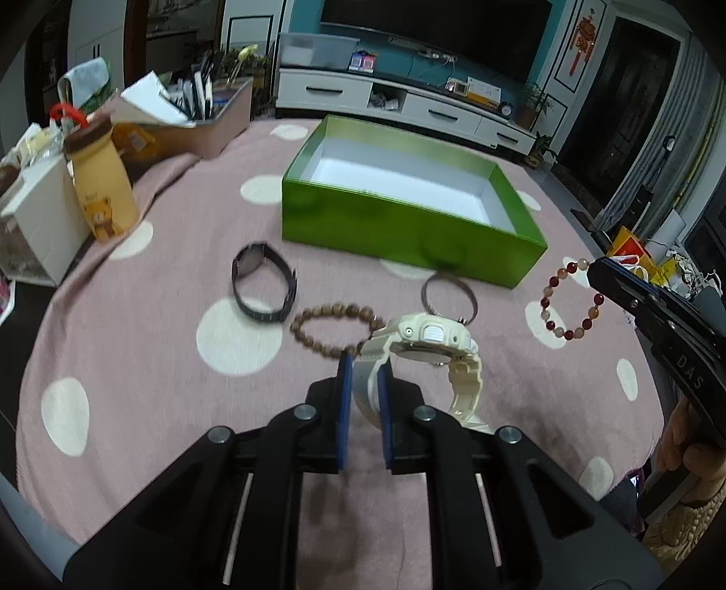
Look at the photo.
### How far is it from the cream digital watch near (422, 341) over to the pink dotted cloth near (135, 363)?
Looks like 21.6cm.

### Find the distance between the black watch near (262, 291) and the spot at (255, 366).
About 7.0cm apart.

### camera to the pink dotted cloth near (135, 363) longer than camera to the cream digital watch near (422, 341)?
yep

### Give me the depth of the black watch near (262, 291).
23.5cm or so.

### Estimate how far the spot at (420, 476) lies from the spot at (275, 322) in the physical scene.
approx 16.4cm

